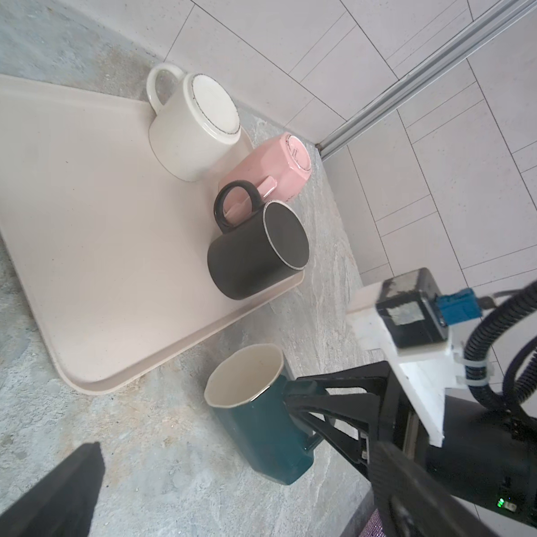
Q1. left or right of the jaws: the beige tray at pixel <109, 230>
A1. left

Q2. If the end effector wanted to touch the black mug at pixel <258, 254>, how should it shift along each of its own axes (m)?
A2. 0.020 meters to the right, 0.029 meters down, 0.228 meters forward

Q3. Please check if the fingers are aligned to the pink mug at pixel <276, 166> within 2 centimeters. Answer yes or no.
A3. no

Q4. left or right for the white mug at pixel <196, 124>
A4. left

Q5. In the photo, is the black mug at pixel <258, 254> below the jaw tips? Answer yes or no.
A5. no

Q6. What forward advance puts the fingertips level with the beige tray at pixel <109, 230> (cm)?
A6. 21.9 centimeters

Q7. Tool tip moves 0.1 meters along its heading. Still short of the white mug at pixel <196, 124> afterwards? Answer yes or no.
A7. yes

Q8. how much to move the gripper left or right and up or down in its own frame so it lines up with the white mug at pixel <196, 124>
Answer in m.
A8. 0.045 meters to the left, 0.084 meters up

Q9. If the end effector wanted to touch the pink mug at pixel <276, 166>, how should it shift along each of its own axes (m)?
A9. 0.045 meters to the right, 0.041 meters up, 0.314 meters forward

